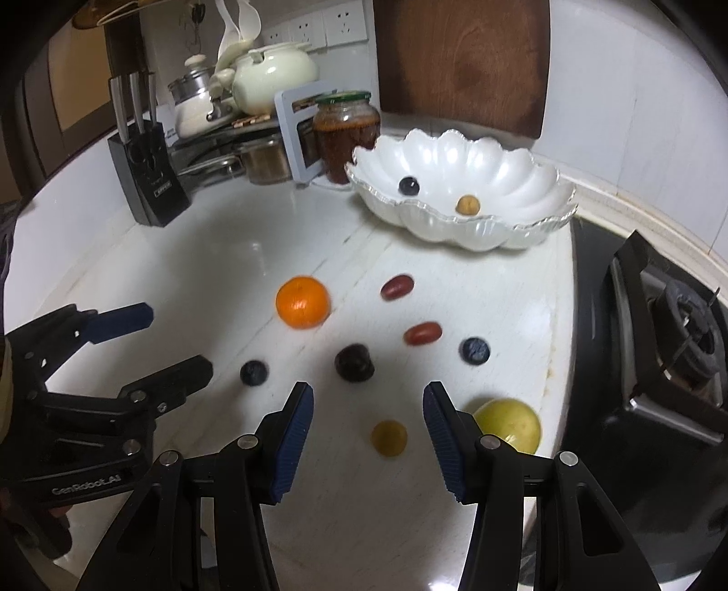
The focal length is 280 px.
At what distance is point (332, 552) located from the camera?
4.87 inches

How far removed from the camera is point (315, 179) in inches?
16.97

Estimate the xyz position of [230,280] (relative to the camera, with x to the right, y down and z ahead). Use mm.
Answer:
(-157, -37, 292)

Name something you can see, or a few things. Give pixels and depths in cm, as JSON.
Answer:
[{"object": "smooth green-yellow fruit", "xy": [512, 425], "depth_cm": 12.7}, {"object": "small round yellow fruit", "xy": [389, 438], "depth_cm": 15.8}, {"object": "dark plum", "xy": [354, 362], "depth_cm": 18.9}, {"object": "blueberry", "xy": [408, 185], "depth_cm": 33.8}, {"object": "glossy scalloped white bowl", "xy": [523, 173], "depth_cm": 33.2}, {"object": "tan fruit", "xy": [467, 205], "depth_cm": 29.9}]

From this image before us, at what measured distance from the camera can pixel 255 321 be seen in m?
0.249

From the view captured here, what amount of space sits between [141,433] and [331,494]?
0.121 metres

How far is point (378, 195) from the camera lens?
0.245 metres

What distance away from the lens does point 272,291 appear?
0.272 metres

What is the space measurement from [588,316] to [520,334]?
86mm

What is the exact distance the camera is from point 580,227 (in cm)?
29.8

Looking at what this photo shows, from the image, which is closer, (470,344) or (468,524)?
(468,524)

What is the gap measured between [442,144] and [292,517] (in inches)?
19.40

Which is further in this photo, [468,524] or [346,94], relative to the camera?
[346,94]

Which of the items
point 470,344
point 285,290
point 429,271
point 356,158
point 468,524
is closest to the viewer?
point 468,524

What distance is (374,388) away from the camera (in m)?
0.197

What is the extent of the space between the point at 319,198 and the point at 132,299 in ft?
1.046

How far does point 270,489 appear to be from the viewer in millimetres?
63

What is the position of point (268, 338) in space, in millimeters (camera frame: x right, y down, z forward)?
(-87, 22, 234)
